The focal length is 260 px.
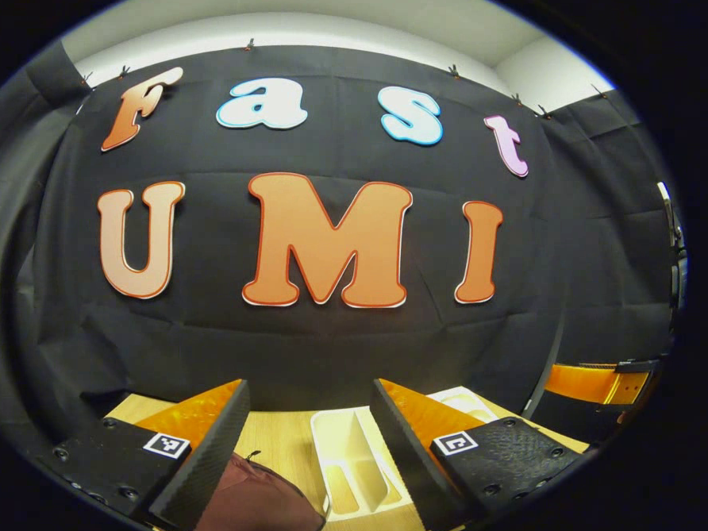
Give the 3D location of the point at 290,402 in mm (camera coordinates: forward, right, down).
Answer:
(586, -155, 429)

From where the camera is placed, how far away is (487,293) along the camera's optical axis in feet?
2.263

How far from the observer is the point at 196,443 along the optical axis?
0.178 feet

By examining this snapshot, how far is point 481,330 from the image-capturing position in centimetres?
71.2

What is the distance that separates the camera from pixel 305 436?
0.505 metres

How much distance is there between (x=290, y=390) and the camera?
57.6 centimetres

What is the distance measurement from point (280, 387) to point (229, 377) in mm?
135

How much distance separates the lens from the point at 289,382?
56.9 centimetres

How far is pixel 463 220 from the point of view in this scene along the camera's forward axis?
2.089 feet

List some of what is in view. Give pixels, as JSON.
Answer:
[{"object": "white bookshelf", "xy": [354, 462]}, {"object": "maroon schoolbag", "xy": [263, 509]}]

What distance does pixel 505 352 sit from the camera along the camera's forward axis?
2.547ft

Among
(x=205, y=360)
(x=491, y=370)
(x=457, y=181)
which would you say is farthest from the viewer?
(x=491, y=370)

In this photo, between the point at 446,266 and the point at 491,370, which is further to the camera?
the point at 491,370

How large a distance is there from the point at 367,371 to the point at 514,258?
0.600m

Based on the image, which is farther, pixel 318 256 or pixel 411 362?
pixel 411 362

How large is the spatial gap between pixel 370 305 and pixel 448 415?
0.491 meters

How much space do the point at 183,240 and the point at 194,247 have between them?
3.2 centimetres

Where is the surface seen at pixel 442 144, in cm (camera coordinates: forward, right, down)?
(59.4, 25.8, -37.0)
